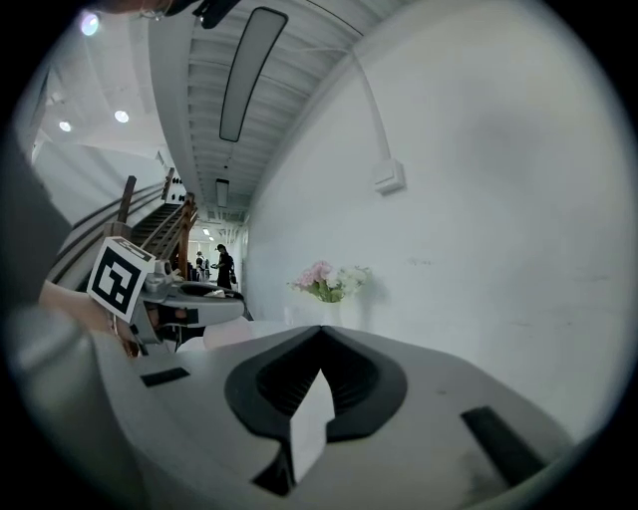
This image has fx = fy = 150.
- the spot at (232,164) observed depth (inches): 84.3
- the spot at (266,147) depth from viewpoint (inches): 72.2
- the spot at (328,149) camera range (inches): 29.3
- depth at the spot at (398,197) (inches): 16.5
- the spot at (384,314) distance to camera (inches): 17.2
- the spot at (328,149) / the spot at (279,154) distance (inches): 46.3
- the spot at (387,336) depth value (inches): 16.3
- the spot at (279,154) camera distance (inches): 63.1
